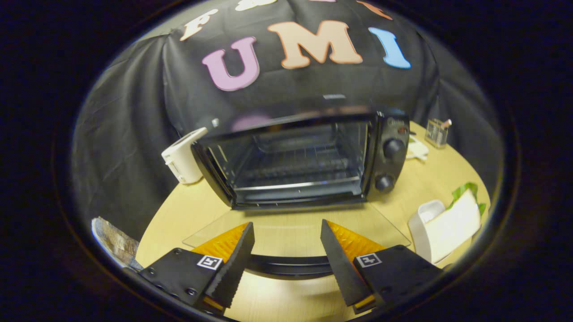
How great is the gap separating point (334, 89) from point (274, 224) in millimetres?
622

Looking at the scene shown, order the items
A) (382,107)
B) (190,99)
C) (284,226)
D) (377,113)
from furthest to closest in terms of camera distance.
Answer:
1. (190,99)
2. (284,226)
3. (382,107)
4. (377,113)

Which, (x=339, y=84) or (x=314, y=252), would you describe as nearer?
(x=314, y=252)

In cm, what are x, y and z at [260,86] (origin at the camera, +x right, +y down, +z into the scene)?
(-13.1, -41.1, 55.2)

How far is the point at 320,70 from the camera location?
480 mm

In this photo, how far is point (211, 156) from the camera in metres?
0.21

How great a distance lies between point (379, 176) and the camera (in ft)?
0.70

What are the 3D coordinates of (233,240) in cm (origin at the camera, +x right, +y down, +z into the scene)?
(-4.6, 7.0, 10.0)

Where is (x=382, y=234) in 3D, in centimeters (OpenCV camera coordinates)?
(16.2, 13.6, 19.3)

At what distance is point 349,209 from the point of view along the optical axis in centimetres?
26.2

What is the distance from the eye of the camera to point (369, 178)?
220 mm

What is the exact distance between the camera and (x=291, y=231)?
24.6 centimetres

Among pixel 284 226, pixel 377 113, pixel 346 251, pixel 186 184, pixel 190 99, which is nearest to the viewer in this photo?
pixel 346 251

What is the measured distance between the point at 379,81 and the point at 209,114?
2.842 feet

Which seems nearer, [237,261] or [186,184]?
[237,261]

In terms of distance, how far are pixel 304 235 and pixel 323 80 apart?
2.098ft

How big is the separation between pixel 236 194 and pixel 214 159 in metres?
0.10

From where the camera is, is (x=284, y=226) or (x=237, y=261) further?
(x=284, y=226)

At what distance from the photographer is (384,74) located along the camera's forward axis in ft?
1.42

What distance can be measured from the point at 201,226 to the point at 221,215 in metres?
0.07

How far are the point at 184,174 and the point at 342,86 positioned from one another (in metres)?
0.75

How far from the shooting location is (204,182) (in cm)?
45.1

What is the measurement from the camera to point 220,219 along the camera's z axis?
0.30 meters
